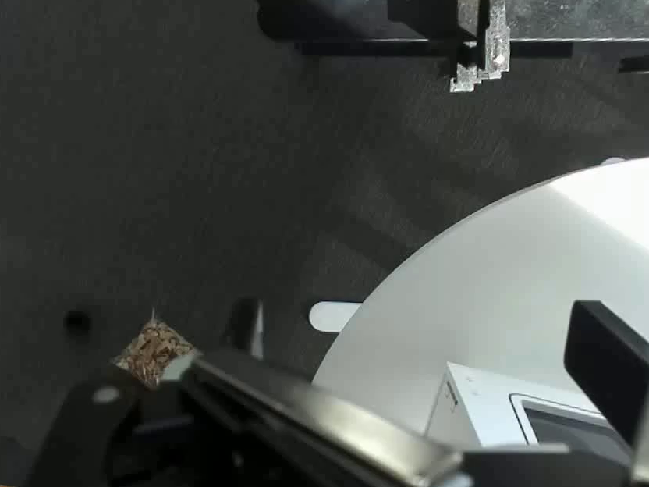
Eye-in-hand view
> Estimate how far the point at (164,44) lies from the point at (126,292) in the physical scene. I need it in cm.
It's about 66.5 cm.
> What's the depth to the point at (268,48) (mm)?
That's 1400 mm.
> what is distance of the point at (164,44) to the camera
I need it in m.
Depth: 1.406 m.
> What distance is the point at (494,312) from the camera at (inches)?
Approximately 28.2 in.
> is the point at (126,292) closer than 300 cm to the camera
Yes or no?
Yes.
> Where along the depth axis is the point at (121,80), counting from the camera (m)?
1.431 m, roughly.
